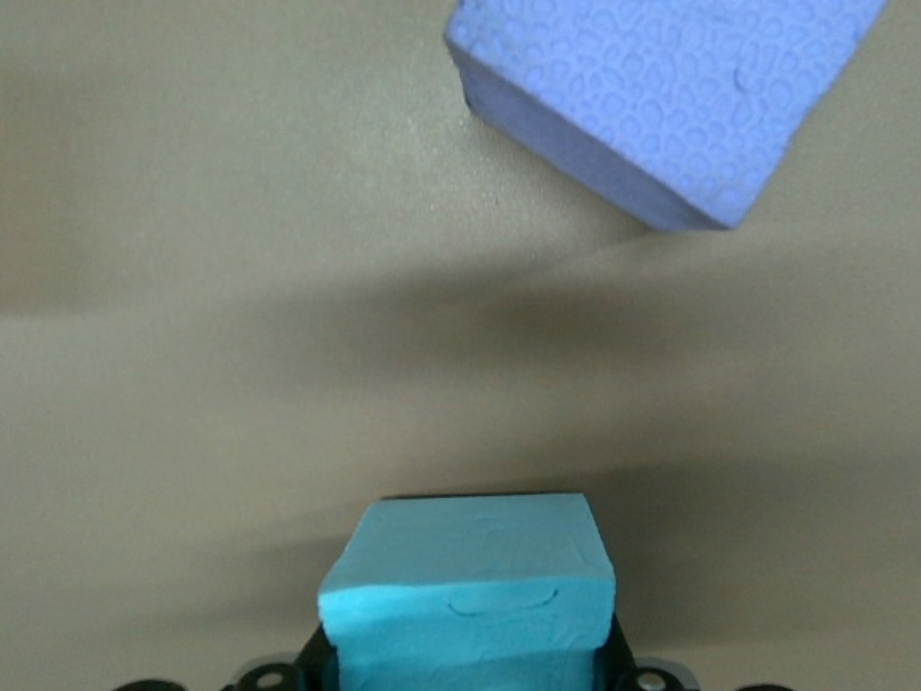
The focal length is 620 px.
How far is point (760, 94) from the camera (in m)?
0.10
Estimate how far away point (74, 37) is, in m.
0.15
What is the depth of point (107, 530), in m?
0.18
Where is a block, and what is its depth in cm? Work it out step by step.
Location: (465, 607)
Opposite edges: (324, 630), (608, 630)
Size in the image = 608 - 324 = 284 px
Real size ≈ 5.7 cm
Depth = focal length · real size / size in the image = 620 · 5.7 / 284 = 12.4 cm
